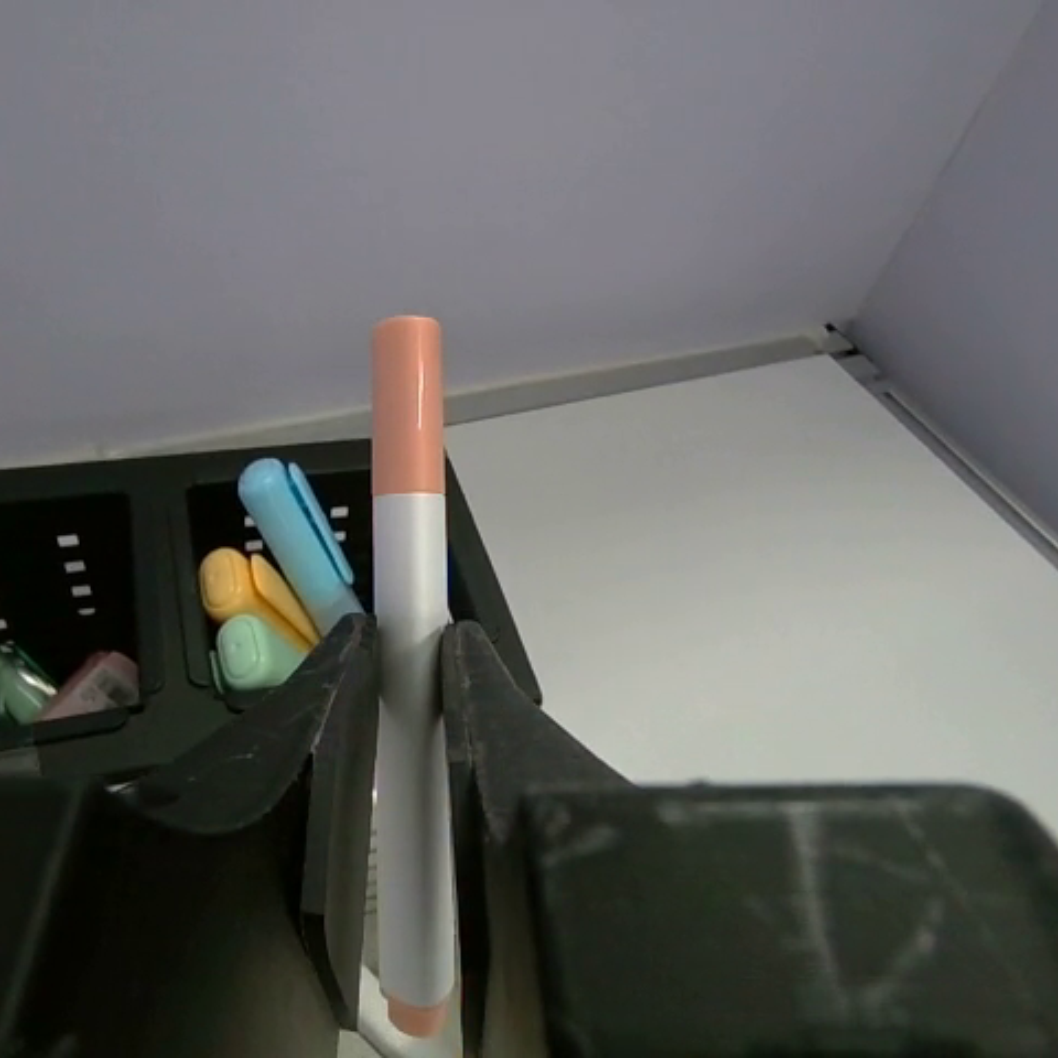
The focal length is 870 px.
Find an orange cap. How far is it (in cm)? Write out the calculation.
Pixel: (406, 342)
Edges: (408, 316), (408, 492)
Size in pixels = 492 - 316 = 176 px
Actual size ≈ 3.0 cm
Distance from the camera = focal length × actual size / size in pixels = 870 × 3.0 / 176 = 14.8 cm
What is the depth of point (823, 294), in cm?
63.7
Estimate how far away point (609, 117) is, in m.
0.448
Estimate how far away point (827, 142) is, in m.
0.523
